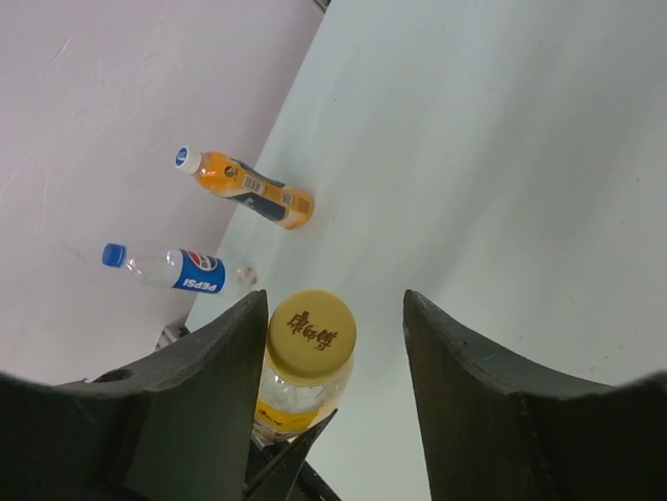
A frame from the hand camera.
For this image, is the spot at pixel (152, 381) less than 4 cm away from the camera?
No.
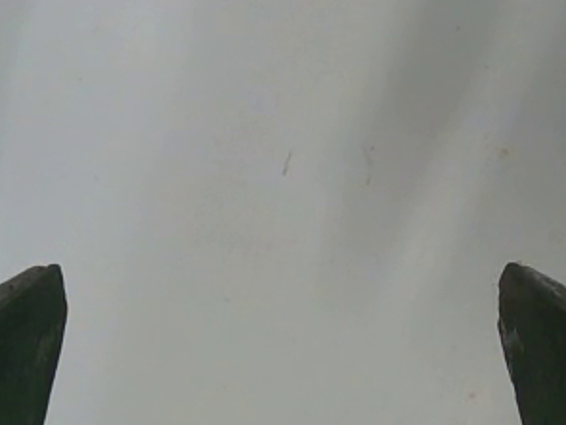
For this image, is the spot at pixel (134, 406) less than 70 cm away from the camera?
Yes.
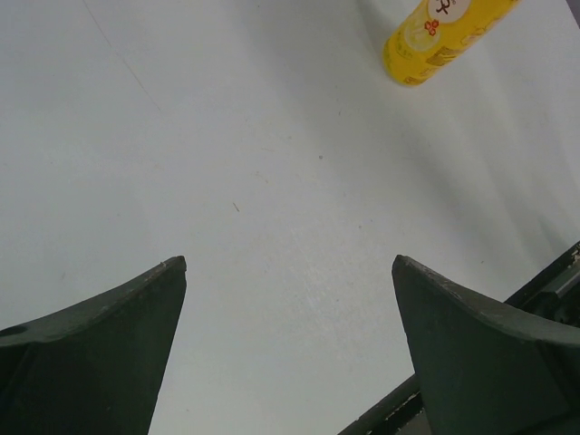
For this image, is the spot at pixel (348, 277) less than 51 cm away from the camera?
Yes.
